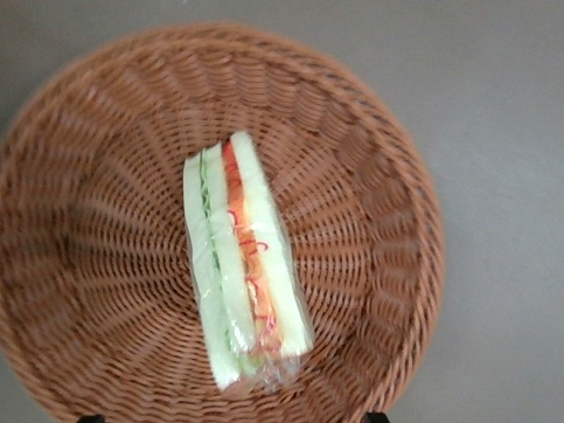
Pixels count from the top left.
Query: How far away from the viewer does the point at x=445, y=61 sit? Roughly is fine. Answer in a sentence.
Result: It's roughly 13 inches from the lens.
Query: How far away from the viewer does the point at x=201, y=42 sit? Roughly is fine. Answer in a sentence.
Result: The depth is 10 inches.
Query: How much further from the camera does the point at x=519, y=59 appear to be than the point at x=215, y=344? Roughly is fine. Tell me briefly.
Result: 4 inches, approximately.
